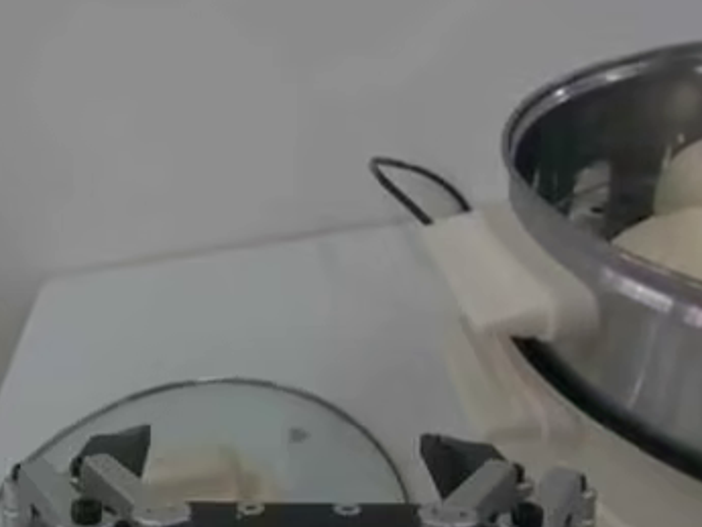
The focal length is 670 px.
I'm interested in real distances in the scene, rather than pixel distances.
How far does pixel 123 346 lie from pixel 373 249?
25.5cm

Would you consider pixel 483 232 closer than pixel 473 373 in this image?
Yes

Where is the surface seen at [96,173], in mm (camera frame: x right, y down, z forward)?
(-242, -85, 612)

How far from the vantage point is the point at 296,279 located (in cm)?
62.1

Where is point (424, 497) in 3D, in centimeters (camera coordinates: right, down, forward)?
(4.3, 14.1, 41.1)

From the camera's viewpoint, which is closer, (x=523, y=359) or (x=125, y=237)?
(x=523, y=359)

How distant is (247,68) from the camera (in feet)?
1.96

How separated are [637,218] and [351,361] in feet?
0.74

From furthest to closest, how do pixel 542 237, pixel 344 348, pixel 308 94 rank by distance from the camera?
pixel 308 94 > pixel 344 348 > pixel 542 237

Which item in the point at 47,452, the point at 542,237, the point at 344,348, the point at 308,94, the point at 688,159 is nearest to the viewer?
the point at 542,237

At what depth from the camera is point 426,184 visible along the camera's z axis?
2.270 feet

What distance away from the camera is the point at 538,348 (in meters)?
0.29

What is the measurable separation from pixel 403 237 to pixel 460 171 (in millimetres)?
89

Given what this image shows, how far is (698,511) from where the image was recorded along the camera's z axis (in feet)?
0.84

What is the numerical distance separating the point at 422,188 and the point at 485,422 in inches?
16.60

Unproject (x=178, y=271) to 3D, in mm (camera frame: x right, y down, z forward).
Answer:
(-172, 8, 647)

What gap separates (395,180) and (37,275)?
0.38 metres

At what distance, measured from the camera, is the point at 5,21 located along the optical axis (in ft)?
1.74

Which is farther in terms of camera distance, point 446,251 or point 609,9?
point 609,9

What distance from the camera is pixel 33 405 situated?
0.49 m

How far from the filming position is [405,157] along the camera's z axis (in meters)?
0.67

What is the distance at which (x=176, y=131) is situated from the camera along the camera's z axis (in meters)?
0.61

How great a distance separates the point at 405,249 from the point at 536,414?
0.37 meters
